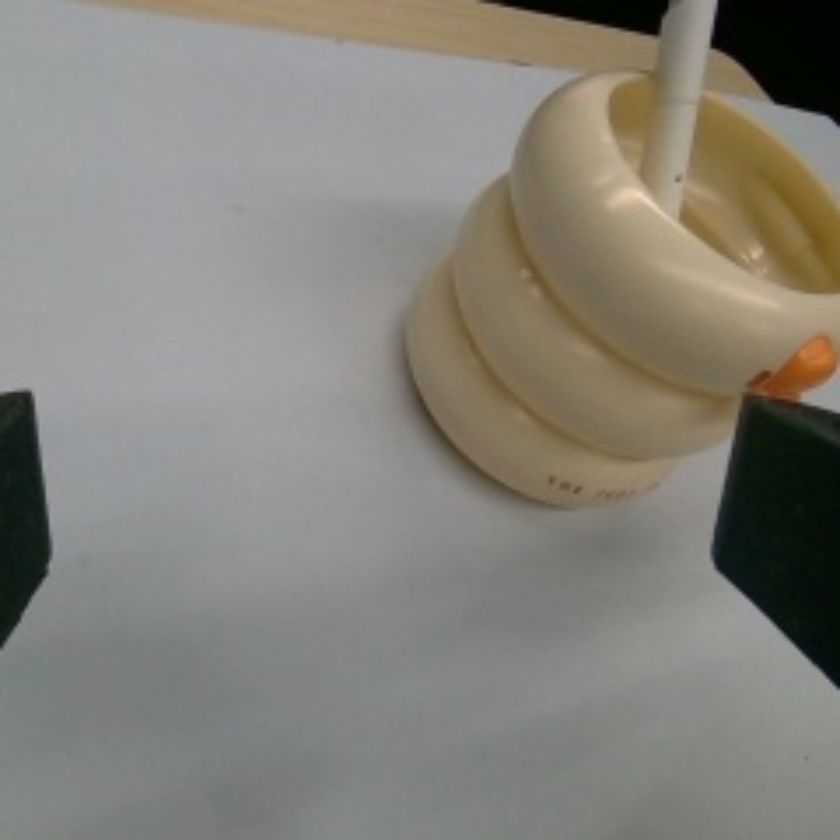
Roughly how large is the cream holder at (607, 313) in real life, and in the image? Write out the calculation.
Physical size ≈ 12.7 cm
Opposite edges: (518, 489), (763, 127)
Size in the image = √((763 − 518)² + (489 − 127)²) = 437 px
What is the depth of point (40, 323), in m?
0.212
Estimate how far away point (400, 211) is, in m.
0.297
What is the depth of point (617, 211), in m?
0.173
